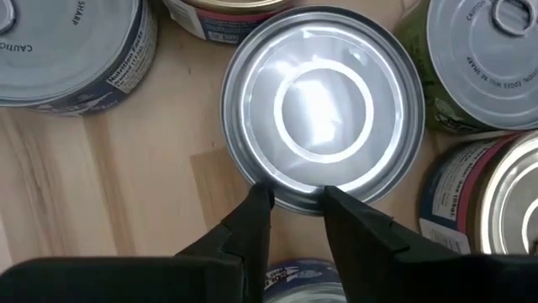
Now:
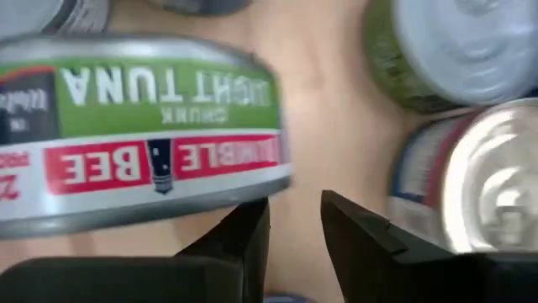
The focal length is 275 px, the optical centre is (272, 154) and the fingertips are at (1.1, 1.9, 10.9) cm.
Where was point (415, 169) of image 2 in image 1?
[446, 191]
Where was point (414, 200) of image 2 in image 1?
[445, 225]
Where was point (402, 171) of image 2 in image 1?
[432, 192]
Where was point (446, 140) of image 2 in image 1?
[481, 161]
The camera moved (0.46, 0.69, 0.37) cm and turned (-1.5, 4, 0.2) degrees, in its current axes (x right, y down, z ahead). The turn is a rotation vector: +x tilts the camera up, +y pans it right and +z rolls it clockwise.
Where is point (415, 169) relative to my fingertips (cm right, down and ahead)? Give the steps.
In image 1: (446, 191)
Lens distortion: small
Corrected for the turn = (446, 191) rotated by (1.5, -4, -0.2) degrees = (420, 182)
Shift in y = 182 - 169 = 13 px
Pixels from centre = 182 - 154 = 28 px
Depth = (focal length * move down - pixels from centre * move ahead) / shift = (275 * 0.69 - 28 * 0.37) / 13 = (189.75 - 10.36) / 13 = 179.39 / 13 = 13.8 cm
Right of the camera = (x - centre x) * depth / focal length = (415 - 272) * 13.8 / 275 = 7.2 cm
Down from the camera = (y - centre y) * depth / focal length = (169 - 154) * 13.8 / 275 = 0.8 cm
Offset = (right, down, depth) - fingertips = (7.2, 0.8, 13.8) - (1.1, 1.9, 10.9) = (6.1, -1.1, 2.9) cm
Would closing now pinch that exact spot? no
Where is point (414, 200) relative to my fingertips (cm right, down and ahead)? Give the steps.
In image 1: (445, 225)
Lens distortion: small
Corrected for the turn = (445, 225) rotated by (1.5, -4, -0.2) degrees = (419, 214)
Shift in y = 214 - 200 = 14 px
Pixels from centre = 214 - 154 = 60 px
Depth = (focal length * move down - pixels from centre * move ahead) / shift = (275 * 0.69 - 60 * 0.37) / 14 = (189.75 - 22.2) / 14 = 167.55 / 14 = 12.0 cm
Right of the camera = (x - centre x) * depth / focal length = (414 - 272) * 12.0 / 275 = 6.2 cm
Down from the camera = (y - centre y) * depth / focal length = (200 - 154) * 12.0 / 275 = 2.0 cm
Offset = (right, down, depth) - fingertips = (6.2, 2.0, 12.0) - (1.1, 1.9, 10.9) = (5.1, 0.1, 1.1) cm
Would closing now pinch that exact spot? no
